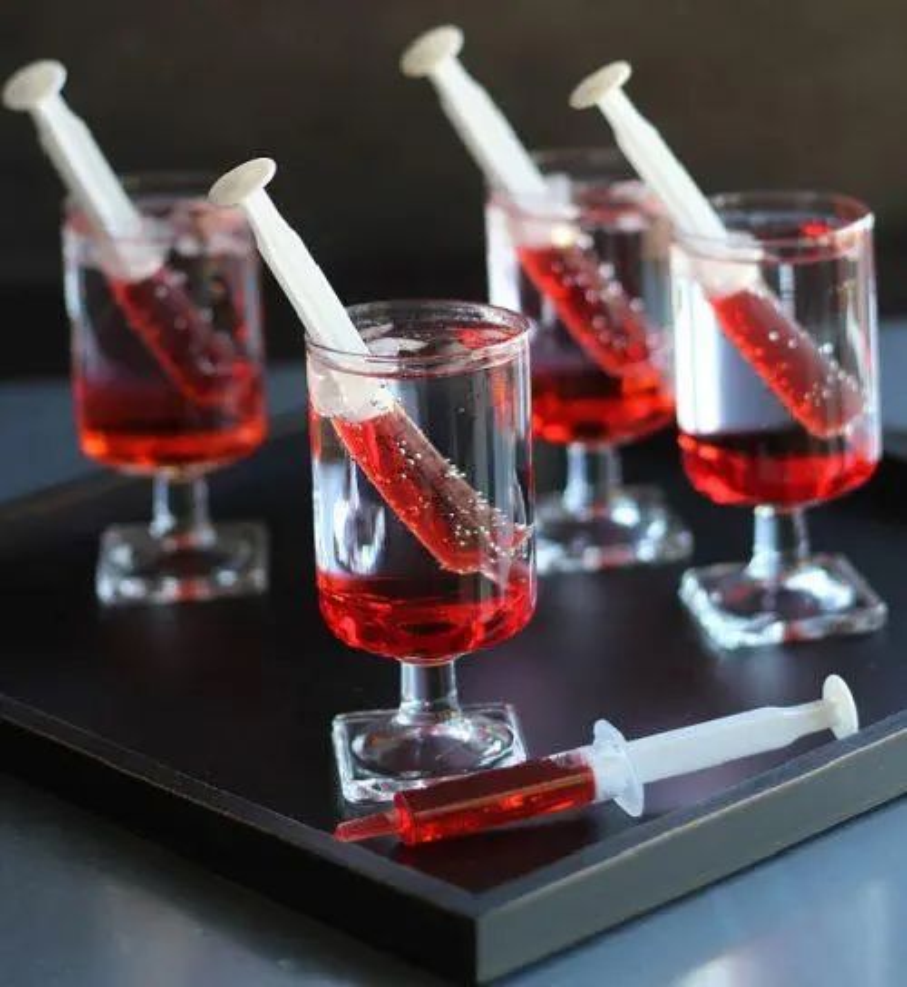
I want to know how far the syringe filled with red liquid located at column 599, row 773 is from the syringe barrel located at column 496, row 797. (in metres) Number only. 0.030
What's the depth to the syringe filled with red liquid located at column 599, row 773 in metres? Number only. 1.081
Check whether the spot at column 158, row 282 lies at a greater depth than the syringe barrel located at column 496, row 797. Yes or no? Yes
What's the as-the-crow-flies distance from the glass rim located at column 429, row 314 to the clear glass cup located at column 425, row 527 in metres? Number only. 0.065
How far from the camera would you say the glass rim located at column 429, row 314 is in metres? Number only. 1.114
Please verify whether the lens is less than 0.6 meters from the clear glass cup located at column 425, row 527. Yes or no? No
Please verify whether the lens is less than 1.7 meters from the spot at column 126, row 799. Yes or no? Yes
